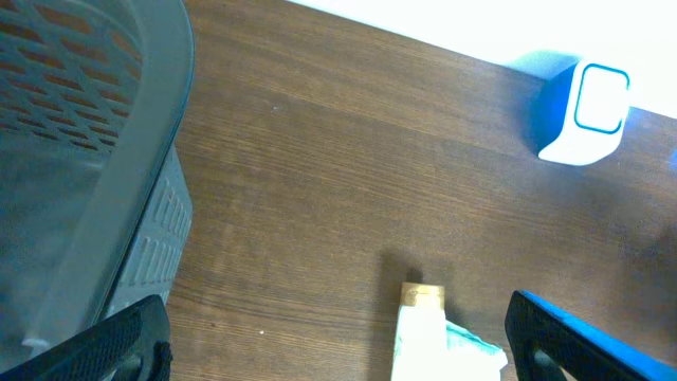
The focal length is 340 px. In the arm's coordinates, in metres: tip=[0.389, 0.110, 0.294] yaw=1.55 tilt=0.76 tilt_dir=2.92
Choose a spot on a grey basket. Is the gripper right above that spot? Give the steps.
Grey basket: at (97, 53)
Going straight down, the gripper lands at: (287, 297)
Gap right in the image ≈ -0.129 m
Gap up in the image ≈ 0.141 m
Image right, in the arm's axes = (cos(yaw), sin(yaw)) = (cos(1.55), sin(1.55)) = (0.021, 1.000)
Image up, in the arm's axes = (-sin(yaw), cos(yaw)) = (-1.000, 0.021)
Move = gap right × image right + gap up × image up = -0.129 × (0.021, 1.000) + 0.141 × (-1.000, 0.021) = (-0.144, -0.126) m
Goal = tip + move = (0.389, 0.110) + (-0.144, -0.126) = (0.245, -0.016) m
Length of the move = √((-0.144)² + (-0.126)²) = 0.191 m
Lined up (within 0.02 m)? 0.191 ≥ 0.02, so no
